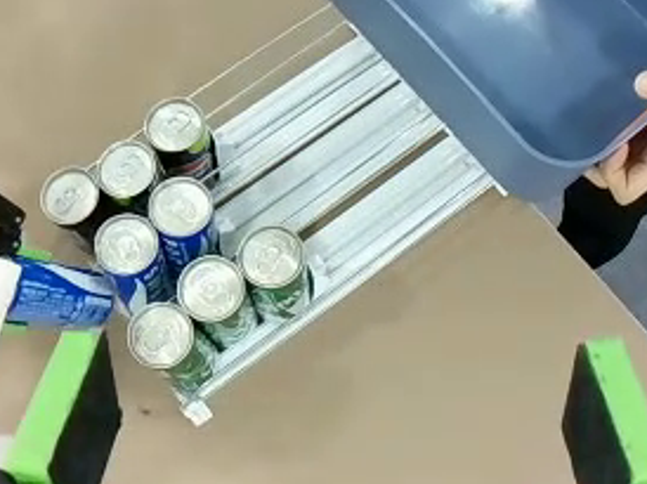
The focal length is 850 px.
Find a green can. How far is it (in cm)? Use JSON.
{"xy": [272, 258], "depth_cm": 64.8}
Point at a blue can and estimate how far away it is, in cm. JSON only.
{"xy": [57, 298], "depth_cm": 62.0}
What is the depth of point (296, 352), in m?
0.751
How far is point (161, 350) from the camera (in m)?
0.617
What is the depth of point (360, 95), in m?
0.857
